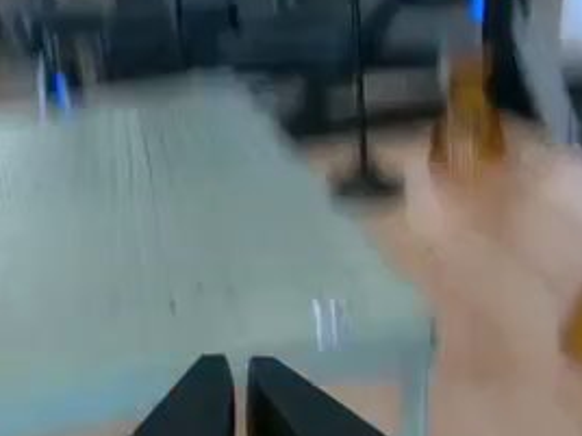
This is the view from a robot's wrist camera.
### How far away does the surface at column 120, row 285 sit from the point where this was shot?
200 millimetres

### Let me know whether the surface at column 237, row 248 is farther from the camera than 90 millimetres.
Yes

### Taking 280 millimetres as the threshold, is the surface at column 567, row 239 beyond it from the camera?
Yes

